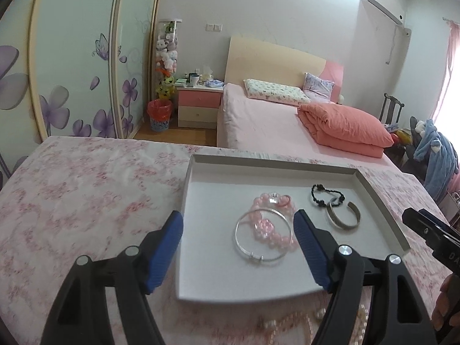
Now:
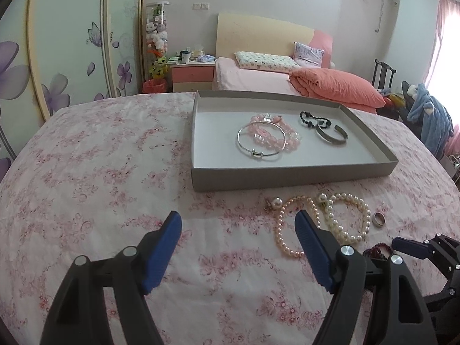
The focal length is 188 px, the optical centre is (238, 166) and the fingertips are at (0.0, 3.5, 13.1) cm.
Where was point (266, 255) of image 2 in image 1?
out of view
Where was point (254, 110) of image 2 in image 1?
[259, 181]
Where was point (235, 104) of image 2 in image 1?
[237, 173]
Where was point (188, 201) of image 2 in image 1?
[173, 315]
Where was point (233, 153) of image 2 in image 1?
[228, 253]
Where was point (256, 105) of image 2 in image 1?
[261, 175]
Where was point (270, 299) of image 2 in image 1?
out of view
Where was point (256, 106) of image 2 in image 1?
[261, 176]
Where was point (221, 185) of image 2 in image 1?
[210, 306]
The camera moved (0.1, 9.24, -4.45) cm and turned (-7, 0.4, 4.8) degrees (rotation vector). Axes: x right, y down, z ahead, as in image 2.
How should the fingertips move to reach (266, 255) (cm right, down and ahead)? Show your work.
In image 1: out of view, so can't triangulate
Depth by eye ≈ 15.3 cm
Right of the camera ≈ 2.5 cm
Down from the camera ≈ 8.0 cm
From the fingertips = (right, down, depth) - fingertips = (2.5, 8.0, 15.3) - (0.0, 3.5, 13.1) = (2.5, 4.5, 2.2) cm
Between the fingers? no
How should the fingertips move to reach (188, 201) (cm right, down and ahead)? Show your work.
In image 1: (173, 315)
Lens distortion: too large to triangulate
Depth by eye ≈ 18.7 cm
Right of the camera ≈ -5.2 cm
Down from the camera ≈ 3.7 cm
From the fingertips = (right, down, depth) - fingertips = (-5.2, 3.7, 18.7) - (0.0, 3.5, 13.1) = (-5.2, 0.2, 5.6) cm
Between the fingers? no
